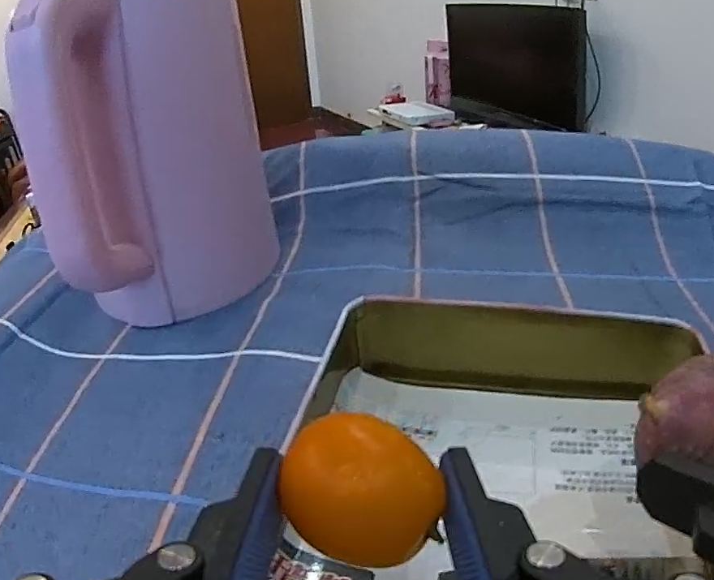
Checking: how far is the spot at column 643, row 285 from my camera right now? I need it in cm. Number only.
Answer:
28
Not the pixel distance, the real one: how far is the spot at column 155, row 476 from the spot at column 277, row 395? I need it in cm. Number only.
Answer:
7
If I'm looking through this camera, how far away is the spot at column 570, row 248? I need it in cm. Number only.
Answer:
32
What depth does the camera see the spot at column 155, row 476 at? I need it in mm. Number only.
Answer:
186
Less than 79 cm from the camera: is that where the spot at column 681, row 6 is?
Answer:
No
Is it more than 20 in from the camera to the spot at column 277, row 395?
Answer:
No
